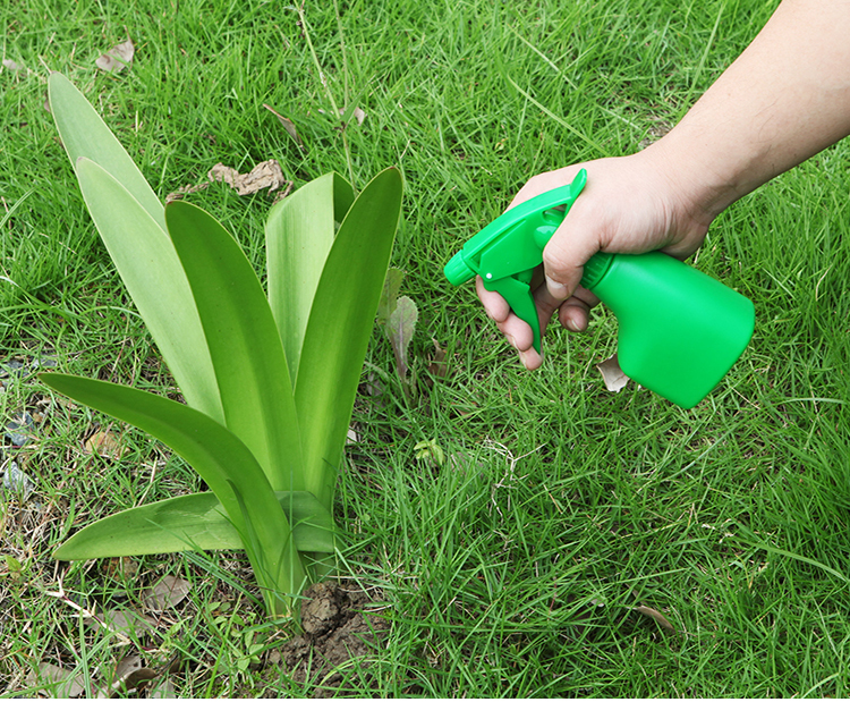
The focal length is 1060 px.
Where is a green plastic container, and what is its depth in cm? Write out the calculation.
Location: (632, 288)
Opposite edges: (481, 231), (739, 356)
Size in the image = √((739 - 481)² + (356 - 231)²) = 287 px
Physical size ≈ 16.5 cm
Depth = focal length · physical size / size in the image = 1060 · 16.5 / 287 = 60.9 cm
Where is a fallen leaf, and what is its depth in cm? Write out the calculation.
Location: (241, 180)
Opposite edges: (169, 193), (290, 180)
Size in the image = √((290 - 169)² + (193 - 180)²) = 122 px
Physical size ≈ 9.4 cm
Depth = focal length · physical size / size in the image = 1060 · 9.4 / 122 = 81.7 cm
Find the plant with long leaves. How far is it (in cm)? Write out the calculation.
Location: (236, 355)
Opposite edges: (59, 74), (272, 614)
Size in the image = √((272 - 59)² + (614 - 74)²) = 580 px
Physical size ≈ 33.3 cm
Depth = focal length · physical size / size in the image = 1060 · 33.3 / 580 = 60.9 cm
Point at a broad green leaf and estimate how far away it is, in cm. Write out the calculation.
Location: (342, 328)
Opposite edges: (305, 488), (383, 171)
Size in the image = √((383 - 305)² + (488 - 171)²) = 326 px
Physical size ≈ 18.3 cm
Depth = focal length · physical size / size in the image = 1060 · 18.3 / 326 = 59.5 cm
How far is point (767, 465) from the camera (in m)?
0.704
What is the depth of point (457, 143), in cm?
84.8
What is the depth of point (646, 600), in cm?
65.5
